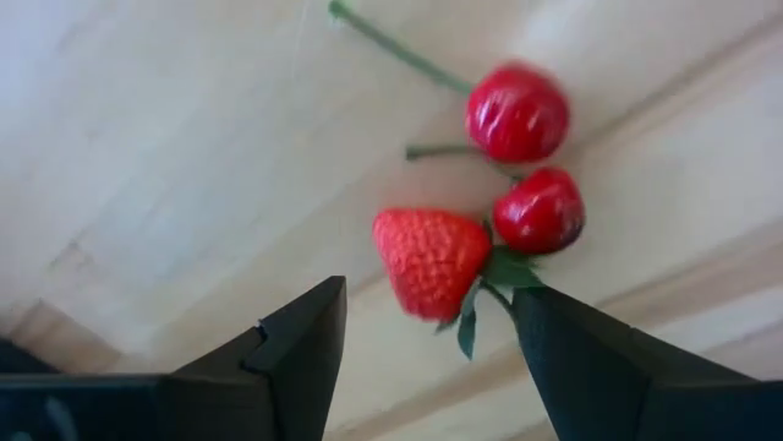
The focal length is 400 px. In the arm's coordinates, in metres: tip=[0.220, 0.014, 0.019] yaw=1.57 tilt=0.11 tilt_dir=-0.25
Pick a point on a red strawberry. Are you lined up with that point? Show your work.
Red strawberry: at (426, 256)
Going straight down, the gripper lands at: (431, 293)
Offset right in the picture ≈ -0.002 m
Offset up in the picture ≈ 0.013 m
Picture right, in the arm's axes = (cos(yaw), sin(yaw)) = (cos(1.57), sin(1.57)) = (0.001, 1.000)
Picture up, in the arm's axes = (-sin(yaw), cos(yaw)) = (-1.000, 0.001)
Move = offset right · picture right + offset up · picture up = -0.002 · (0.001, 1.000) + 0.013 · (-1.000, 0.001) = (-0.013, -0.002) m
Target = tip + move = (0.220, 0.014) + (-0.013, -0.002) = (0.207, 0.012) m
Distance to move = √((-0.013)² + (-0.002)²) = 0.013 m
Lined up (within 0.02 m)? 0.013 < 0.02, so yes
